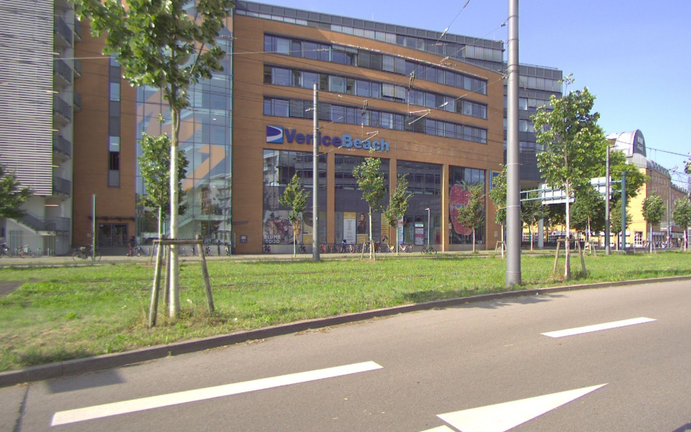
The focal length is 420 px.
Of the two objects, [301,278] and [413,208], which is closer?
[301,278]

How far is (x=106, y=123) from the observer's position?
4005 cm

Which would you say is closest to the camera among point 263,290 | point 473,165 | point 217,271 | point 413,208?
point 263,290

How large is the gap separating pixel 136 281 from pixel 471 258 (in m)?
18.3

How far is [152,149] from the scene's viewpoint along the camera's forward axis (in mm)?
19563

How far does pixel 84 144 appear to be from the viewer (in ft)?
129

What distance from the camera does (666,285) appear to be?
35.6 feet

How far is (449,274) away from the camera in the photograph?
1390cm

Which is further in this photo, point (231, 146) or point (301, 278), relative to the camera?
point (231, 146)

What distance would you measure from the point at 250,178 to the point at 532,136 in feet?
109

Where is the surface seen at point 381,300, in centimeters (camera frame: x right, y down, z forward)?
(67, 148, 748)

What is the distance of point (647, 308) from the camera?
7.70 metres

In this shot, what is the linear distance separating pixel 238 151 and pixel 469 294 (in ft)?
123

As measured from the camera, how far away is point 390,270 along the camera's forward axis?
1640 centimetres

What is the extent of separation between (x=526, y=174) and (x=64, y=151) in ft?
186

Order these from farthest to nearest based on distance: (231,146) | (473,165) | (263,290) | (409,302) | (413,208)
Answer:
(473,165) > (413,208) > (231,146) > (263,290) > (409,302)

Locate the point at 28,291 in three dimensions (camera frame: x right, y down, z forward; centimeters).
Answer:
(-787, 182, 1065)

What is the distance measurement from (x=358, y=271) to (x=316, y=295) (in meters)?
7.07

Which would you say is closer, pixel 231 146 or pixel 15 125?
pixel 15 125

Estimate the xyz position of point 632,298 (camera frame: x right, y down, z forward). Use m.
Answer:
(6.37, 1.74, 8.86)

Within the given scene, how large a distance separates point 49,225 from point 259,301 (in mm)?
37236

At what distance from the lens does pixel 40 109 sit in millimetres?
33472

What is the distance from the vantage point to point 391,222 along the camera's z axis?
128ft
